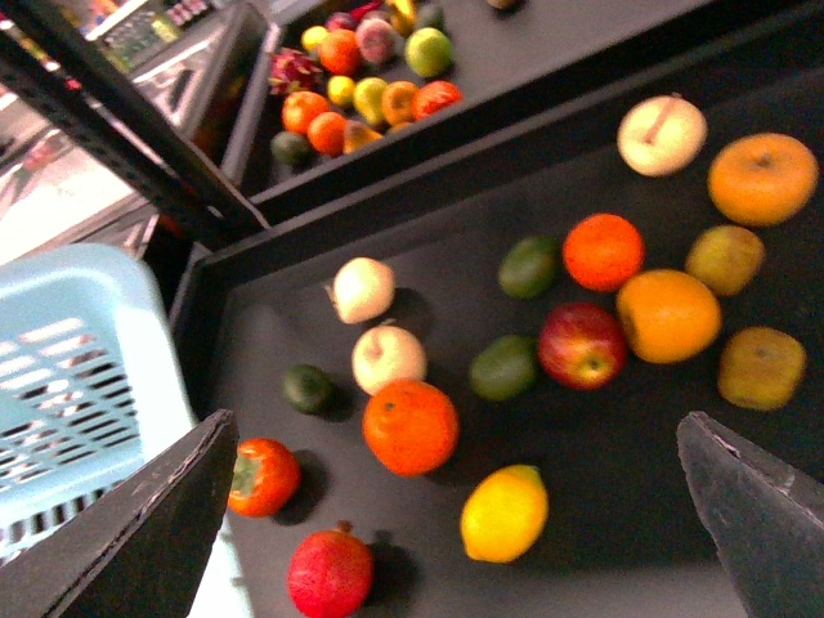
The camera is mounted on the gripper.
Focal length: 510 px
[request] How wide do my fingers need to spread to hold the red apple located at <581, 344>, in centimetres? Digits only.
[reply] 8.0
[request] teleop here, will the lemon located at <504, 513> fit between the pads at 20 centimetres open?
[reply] Yes
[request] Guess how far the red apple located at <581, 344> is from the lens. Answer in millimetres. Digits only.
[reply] 467
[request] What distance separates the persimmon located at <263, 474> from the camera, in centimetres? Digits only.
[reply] 57.0
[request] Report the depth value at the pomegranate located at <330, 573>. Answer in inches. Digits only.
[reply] 18.1
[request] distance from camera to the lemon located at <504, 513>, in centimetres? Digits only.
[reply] 42.9
